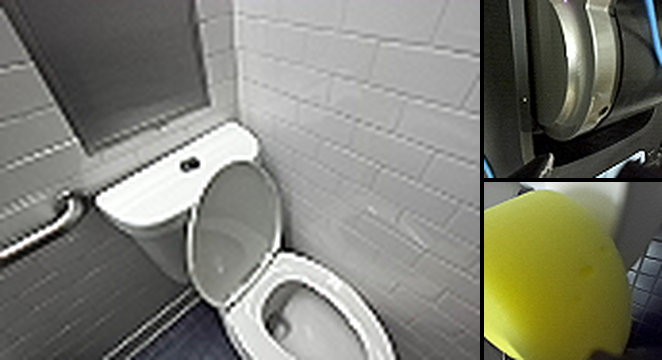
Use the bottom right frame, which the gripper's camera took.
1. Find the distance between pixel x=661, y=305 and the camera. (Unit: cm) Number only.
53.3
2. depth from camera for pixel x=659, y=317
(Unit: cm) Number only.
54.5
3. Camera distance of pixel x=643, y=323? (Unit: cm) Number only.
57.0
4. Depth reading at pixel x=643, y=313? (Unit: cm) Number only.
56.2
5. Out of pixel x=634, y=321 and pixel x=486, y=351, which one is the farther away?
pixel x=486, y=351
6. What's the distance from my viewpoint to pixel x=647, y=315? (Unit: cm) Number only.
55.9
